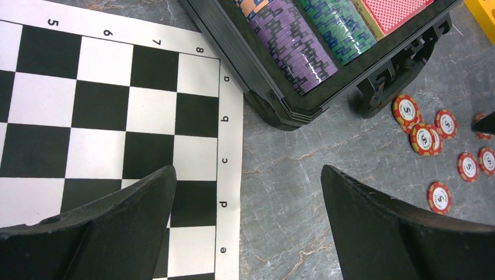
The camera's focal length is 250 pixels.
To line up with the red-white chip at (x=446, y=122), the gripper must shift right.
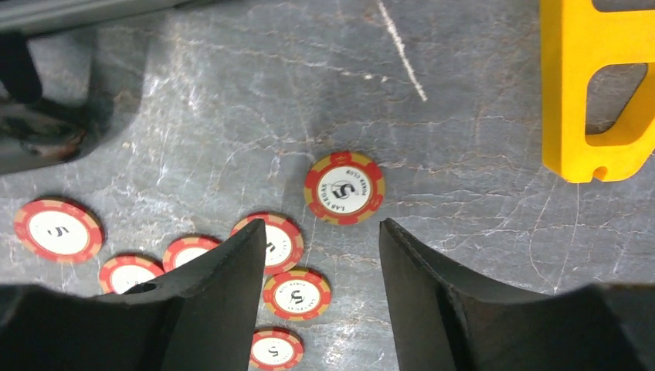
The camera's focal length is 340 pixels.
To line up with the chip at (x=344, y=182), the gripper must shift right.
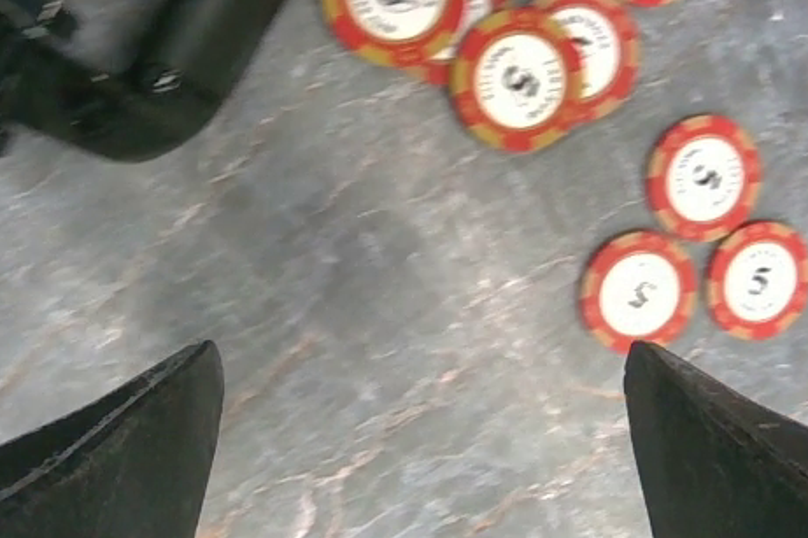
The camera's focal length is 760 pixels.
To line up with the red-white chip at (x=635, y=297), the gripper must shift right.
